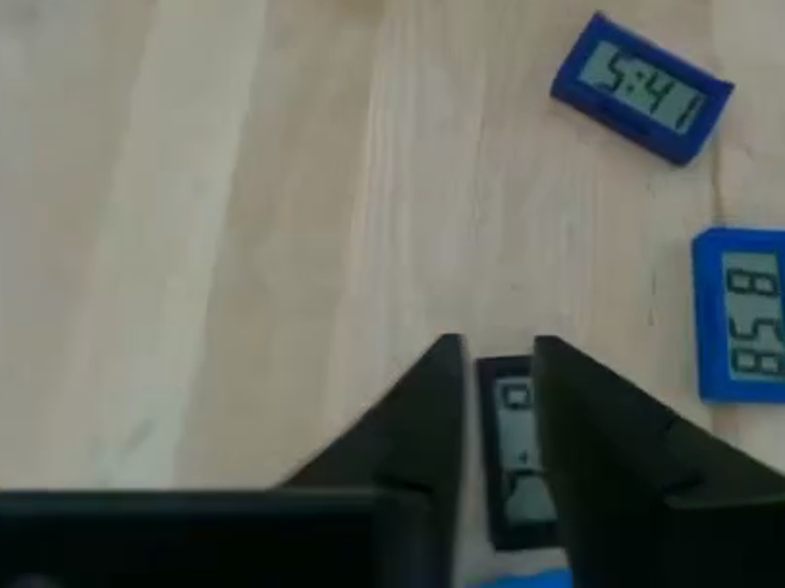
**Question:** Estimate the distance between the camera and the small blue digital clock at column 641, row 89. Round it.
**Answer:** 24 centimetres

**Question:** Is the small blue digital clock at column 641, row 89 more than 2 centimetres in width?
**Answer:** Yep

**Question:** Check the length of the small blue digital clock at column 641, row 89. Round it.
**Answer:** 6 centimetres

